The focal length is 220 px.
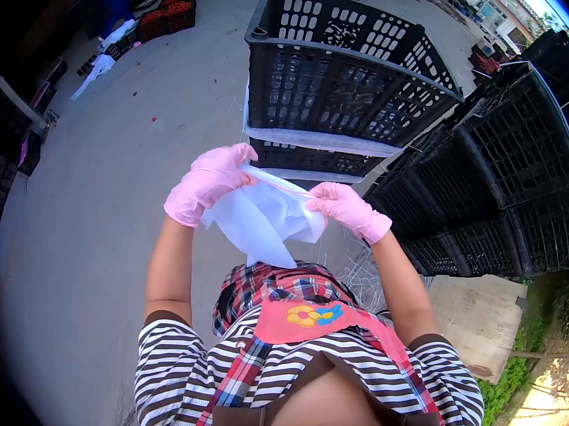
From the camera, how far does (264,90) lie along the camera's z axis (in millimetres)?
412

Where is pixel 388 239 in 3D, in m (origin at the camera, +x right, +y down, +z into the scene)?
(0.170, 0.043, 0.329)

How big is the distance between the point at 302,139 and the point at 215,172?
1.249 ft

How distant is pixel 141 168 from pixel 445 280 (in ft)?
7.788

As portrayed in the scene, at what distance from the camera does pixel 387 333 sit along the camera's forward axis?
0.232 m

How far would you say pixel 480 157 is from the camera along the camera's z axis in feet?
1.369

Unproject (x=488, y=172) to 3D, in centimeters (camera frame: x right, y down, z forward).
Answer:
(57.9, -12.7, 41.3)

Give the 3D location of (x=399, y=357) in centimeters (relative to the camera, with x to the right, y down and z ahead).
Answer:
(13.1, 16.9, 18.6)

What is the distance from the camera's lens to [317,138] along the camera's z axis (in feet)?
1.943

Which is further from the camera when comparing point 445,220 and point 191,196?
point 445,220

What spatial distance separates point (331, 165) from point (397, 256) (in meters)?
0.538

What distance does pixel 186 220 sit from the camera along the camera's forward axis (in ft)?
0.883

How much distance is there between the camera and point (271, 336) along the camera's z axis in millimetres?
214

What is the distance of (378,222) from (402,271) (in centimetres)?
9.4

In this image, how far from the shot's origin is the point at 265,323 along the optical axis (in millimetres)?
232

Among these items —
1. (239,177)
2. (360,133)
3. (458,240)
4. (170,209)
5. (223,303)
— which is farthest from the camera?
(458,240)

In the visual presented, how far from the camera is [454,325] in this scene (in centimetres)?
103.2

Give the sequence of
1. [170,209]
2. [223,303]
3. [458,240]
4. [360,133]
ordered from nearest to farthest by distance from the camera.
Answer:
[170,209] → [223,303] → [360,133] → [458,240]

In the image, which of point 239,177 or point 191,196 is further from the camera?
point 239,177

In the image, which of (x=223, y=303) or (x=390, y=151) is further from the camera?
(x=390, y=151)

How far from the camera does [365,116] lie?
0.492 m

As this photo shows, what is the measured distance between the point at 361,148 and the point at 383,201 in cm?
45.5

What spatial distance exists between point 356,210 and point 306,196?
0.094m
